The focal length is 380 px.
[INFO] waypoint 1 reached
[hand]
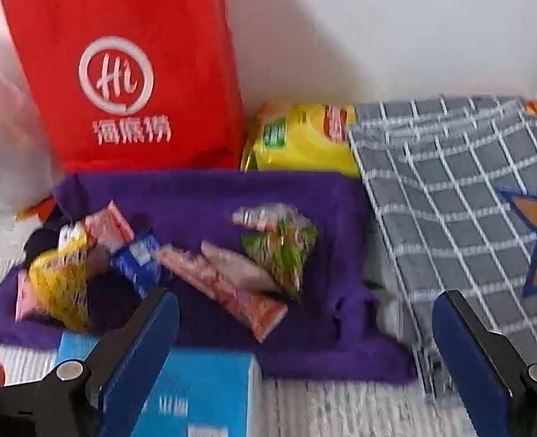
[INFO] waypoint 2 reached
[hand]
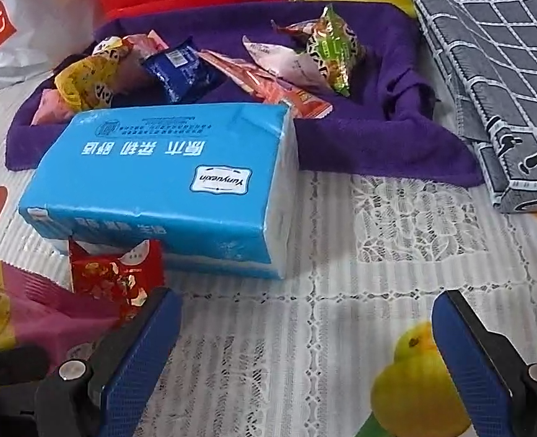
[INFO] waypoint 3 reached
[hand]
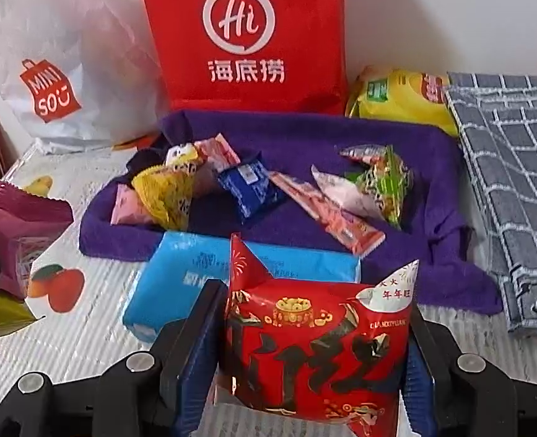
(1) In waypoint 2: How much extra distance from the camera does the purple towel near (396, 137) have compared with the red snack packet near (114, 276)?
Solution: Roughly 3.7 centimeters.
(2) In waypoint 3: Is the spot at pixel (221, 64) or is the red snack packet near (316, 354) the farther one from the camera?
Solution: The spot at pixel (221, 64).
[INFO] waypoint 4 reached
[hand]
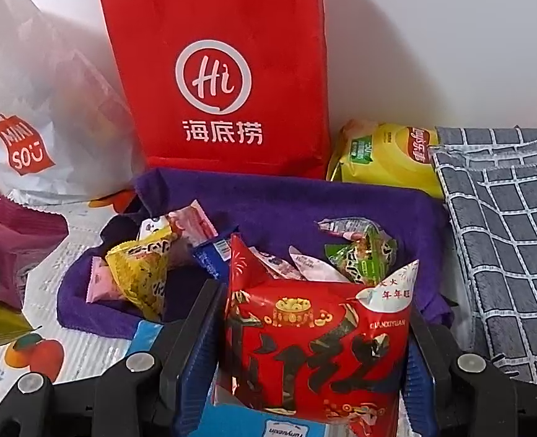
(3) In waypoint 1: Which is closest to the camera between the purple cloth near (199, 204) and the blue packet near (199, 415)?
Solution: Looks like the blue packet.
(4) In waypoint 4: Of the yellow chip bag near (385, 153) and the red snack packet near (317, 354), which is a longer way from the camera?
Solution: The yellow chip bag, it's more distant.
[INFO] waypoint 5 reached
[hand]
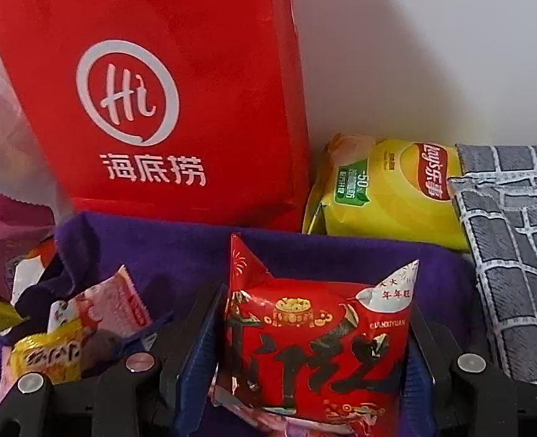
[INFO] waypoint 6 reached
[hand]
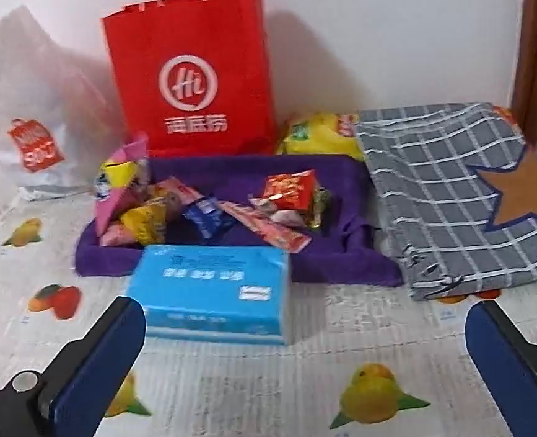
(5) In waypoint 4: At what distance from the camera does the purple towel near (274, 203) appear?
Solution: Approximately 43.2 centimeters.
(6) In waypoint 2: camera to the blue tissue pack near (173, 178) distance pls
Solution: Somewhere near 17.9 centimeters.
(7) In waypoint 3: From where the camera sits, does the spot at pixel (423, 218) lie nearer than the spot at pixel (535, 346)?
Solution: nope
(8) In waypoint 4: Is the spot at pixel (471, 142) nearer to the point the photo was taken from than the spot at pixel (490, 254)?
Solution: nope
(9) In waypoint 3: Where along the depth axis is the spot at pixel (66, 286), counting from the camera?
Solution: Maybe 33.9 centimeters.
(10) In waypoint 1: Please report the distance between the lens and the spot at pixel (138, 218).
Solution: 41.1 centimeters from the camera.
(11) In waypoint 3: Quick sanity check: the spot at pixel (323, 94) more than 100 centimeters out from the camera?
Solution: nope
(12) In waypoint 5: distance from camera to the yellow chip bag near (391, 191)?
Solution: I'd say 29.7 centimeters.
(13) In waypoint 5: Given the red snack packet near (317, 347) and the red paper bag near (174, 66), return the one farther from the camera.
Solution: The red paper bag is farther.
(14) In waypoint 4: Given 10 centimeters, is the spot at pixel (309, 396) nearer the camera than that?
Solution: yep
